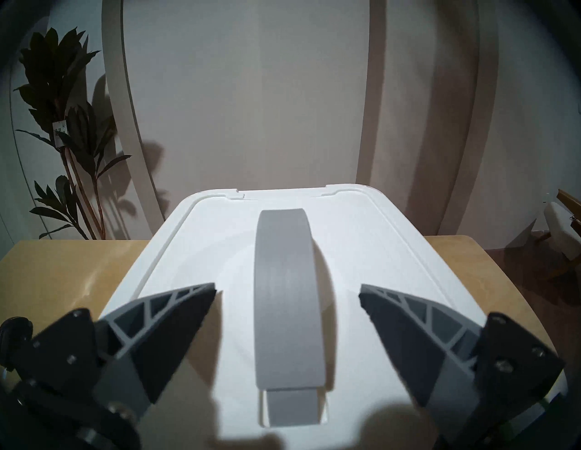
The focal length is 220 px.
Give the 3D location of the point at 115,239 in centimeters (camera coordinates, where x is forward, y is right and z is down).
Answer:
(141.3, -122.7, 10.1)

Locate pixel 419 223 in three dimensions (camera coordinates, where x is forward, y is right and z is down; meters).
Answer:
(1.668, 1.007, -0.012)

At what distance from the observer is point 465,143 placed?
4.419 feet

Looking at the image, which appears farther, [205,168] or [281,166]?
[205,168]

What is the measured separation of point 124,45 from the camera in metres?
0.969

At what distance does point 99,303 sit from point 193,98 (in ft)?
4.023

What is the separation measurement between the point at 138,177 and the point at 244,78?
0.861m

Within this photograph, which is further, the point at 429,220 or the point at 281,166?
the point at 429,220

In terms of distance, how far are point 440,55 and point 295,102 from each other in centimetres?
95.0

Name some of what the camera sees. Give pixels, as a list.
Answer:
- grey strap handle [288, 330]

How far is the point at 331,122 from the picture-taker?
1.095 m

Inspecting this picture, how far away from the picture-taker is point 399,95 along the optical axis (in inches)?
47.37

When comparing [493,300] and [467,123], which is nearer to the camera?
[493,300]

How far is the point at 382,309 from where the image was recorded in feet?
0.305

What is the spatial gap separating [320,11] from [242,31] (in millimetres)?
415

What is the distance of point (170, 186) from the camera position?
144.5 centimetres

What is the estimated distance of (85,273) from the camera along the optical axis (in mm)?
369

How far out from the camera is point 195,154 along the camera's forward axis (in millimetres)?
1332
